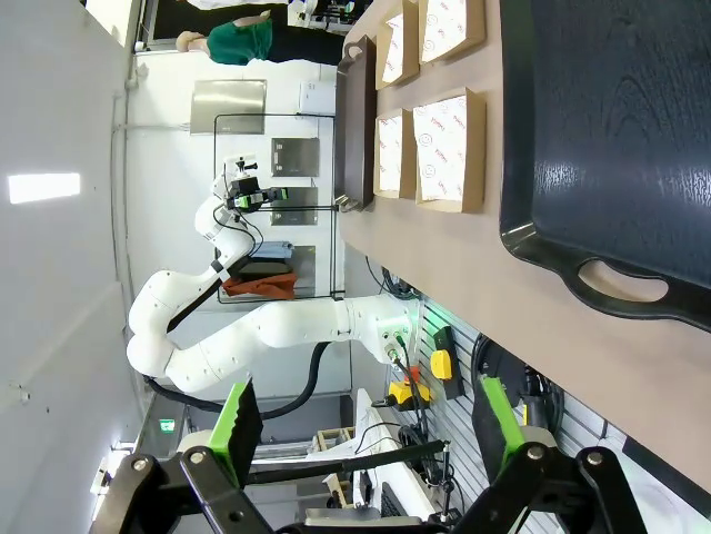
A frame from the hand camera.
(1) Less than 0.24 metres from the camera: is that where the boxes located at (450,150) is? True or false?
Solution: false
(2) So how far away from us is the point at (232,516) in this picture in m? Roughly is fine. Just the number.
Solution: 0.07
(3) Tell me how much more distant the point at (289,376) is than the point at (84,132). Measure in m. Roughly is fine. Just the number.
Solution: 1.74
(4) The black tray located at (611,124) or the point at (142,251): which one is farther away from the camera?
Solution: point at (142,251)
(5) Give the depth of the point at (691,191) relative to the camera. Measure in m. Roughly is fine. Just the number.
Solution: 0.19
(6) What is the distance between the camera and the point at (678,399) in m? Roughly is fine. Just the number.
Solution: 0.20
